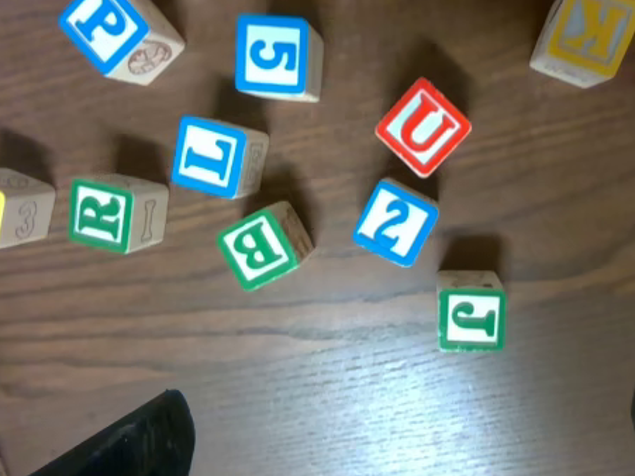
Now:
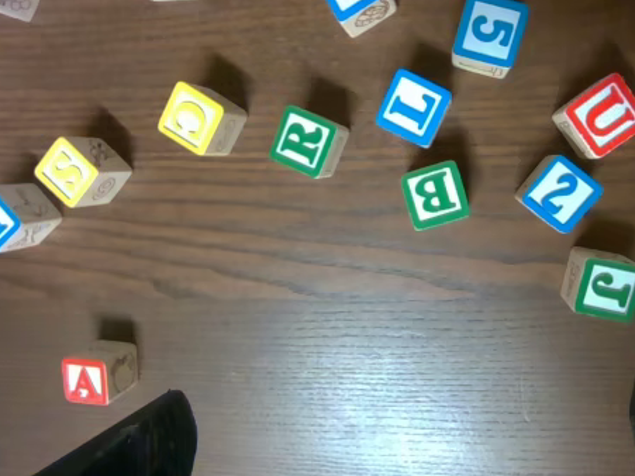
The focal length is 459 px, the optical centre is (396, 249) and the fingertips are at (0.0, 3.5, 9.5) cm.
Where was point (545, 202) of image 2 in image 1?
[379, 235]
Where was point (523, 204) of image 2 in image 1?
[355, 242]
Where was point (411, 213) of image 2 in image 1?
[237, 273]
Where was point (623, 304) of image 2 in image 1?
[491, 333]
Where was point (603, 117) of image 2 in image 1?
[419, 130]
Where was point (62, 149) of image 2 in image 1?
out of view
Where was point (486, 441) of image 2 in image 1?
out of view
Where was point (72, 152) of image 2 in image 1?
out of view
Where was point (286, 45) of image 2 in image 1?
[77, 106]
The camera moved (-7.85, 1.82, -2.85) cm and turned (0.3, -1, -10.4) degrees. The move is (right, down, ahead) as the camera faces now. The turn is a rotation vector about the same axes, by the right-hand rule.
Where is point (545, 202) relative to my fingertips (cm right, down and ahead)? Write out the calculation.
Match in image 1: (379, 235)
Lens distortion: small
Without the rotation = (379, 235) rotated by (-0.3, 1, 10.4) degrees = (390, 235)
Disparity in x = 390 - 545 = -155 px
Pixels from centre = 390 - 396 = -6 px
Depth = (focal length × move right - pixels from centre × move ahead) / disparity = (459 × (-7.85) - (-6) × (-2.85)) / (-155) = (-3603.15 - 17.1) / (-155) = -3620.25 / (-155) = 23.4 cm
Right of the camera = (x - centre x) × depth / focal length = (545 - 396) × 23.4 / 459 = 7.6 cm
Down from the camera = (y - centre y) × depth / focal length = (202 - 249) × 23.4 / 459 = -2.4 cm
From the fingertips = (right, down, depth) - fingertips = (7.6, -2.4, 23.4) - (0.0, 3.5, 9.5) = (7.6, -5.9, 13.9) cm
Would closing now pinch that exact spot? no
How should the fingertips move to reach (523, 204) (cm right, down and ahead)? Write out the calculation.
Match in image 1: (355, 242)
Lens distortion: small
Without the rotation = (355, 242) rotated by (-0.3, 1, 10.4) degrees = (365, 238)
Disparity in x = 365 - 523 = -158 px
Pixels from centre = 365 - 396 = -31 px
Depth = (focal length × move right - pixels from centre × move ahead) / disparity = (459 × (-7.85) - (-31) × (-2.85)) / (-158) = (-3603.15 - 88.35) / (-158) = -3691.5 / (-158) = 23.4 cm
Right of the camera = (x - centre x) × depth / focal length = (523 - 396) × 23.4 / 459 = 6.5 cm
Down from the camera = (y - centre y) × depth / focal length = (204 - 249) × 23.4 / 459 = -2.3 cm
From the fingertips = (right, down, depth) - fingertips = (6.5, -2.3, 23.4) - (0.0, 3.5, 9.5) = (6.5, -5.8, 13.9) cm
Would closing now pinch that exact spot? no
